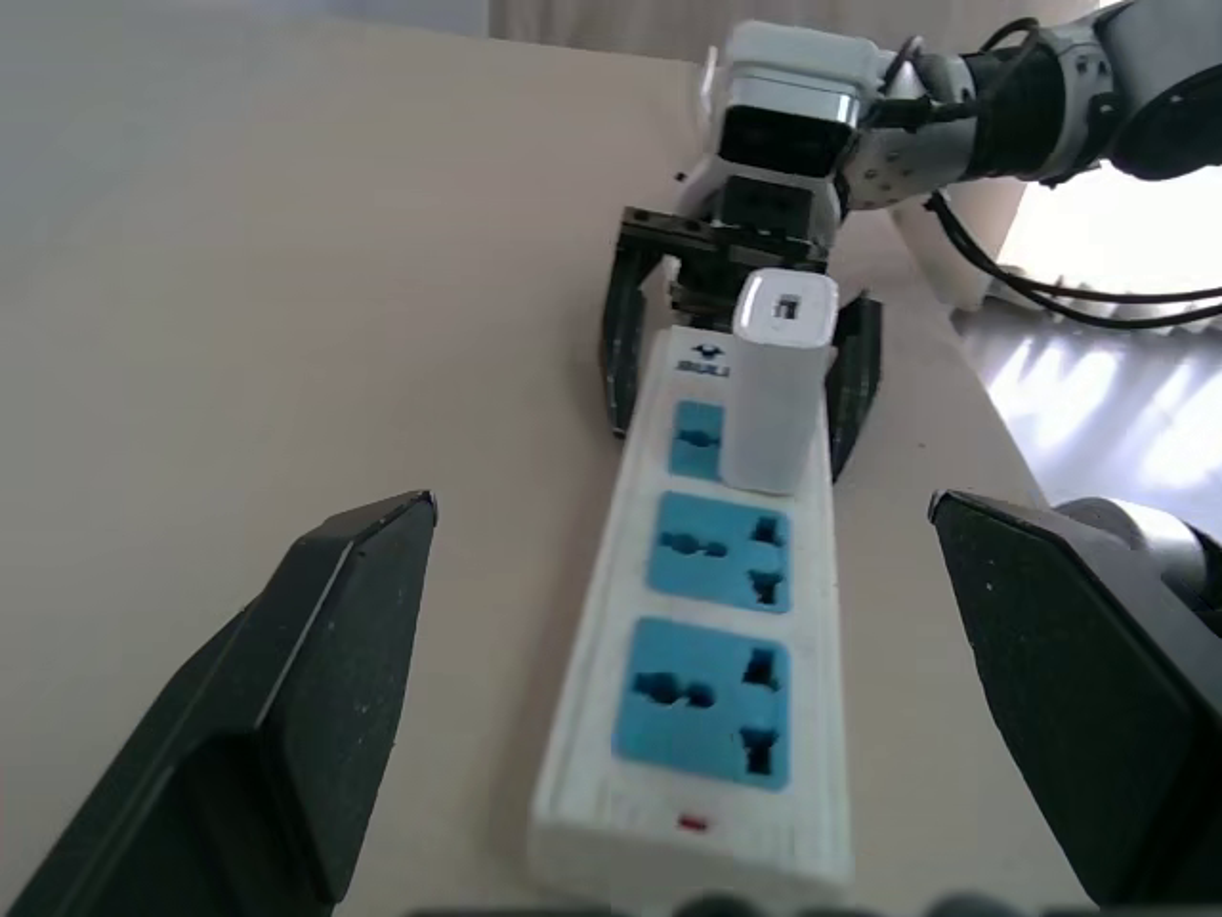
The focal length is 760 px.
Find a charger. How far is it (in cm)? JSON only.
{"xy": [783, 373], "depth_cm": 17.2}
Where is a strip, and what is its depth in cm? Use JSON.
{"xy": [716, 709], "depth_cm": 14.6}
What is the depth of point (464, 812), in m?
0.159
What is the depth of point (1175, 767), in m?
0.060
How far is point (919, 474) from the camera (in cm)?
26.1
